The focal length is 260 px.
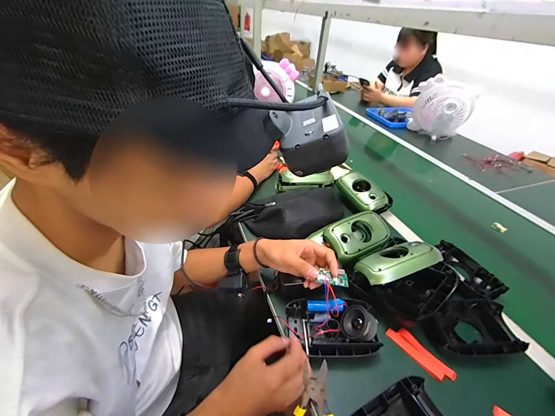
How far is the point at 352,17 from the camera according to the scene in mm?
789

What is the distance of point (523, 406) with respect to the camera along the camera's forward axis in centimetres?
39.2

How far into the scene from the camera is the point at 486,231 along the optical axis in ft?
3.939

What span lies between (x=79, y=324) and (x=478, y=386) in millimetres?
575

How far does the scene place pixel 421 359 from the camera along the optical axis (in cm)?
44.7

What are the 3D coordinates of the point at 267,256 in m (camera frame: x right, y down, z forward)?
(-0.019, 0.095, 0.503)

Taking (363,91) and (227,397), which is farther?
(363,91)

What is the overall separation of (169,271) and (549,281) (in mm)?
1317

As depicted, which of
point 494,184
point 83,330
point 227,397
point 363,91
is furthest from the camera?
point 363,91

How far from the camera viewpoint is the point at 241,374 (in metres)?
0.366

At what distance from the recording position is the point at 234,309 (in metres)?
0.656

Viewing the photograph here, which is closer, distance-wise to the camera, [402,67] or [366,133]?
[402,67]

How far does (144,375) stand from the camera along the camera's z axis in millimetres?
488

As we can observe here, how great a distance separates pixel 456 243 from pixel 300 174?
1.456 m

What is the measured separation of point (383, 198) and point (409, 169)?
0.903 metres

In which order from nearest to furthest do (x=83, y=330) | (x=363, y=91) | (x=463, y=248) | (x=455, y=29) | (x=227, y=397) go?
1. (x=83, y=330)
2. (x=227, y=397)
3. (x=455, y=29)
4. (x=463, y=248)
5. (x=363, y=91)

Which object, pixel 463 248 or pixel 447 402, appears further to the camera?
pixel 463 248

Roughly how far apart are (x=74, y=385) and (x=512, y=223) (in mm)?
1465

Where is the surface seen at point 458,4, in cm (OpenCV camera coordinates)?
(36.0, -40.5, 52.0)

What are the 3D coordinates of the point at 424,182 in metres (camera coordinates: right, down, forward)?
(0.811, -0.138, 1.437)

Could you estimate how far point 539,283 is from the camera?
1.002 meters

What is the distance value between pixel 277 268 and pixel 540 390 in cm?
45.6

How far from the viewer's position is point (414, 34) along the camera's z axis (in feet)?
5.053
